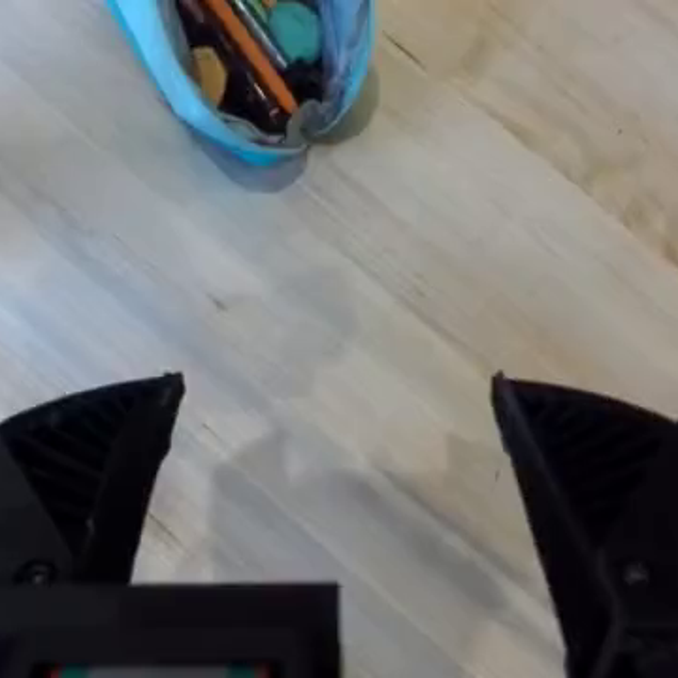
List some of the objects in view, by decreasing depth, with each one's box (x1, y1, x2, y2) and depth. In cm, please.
- orange pencil: [203, 0, 298, 115]; 42.4 cm
- light blue pencil case: [107, 0, 375, 166]; 39.6 cm

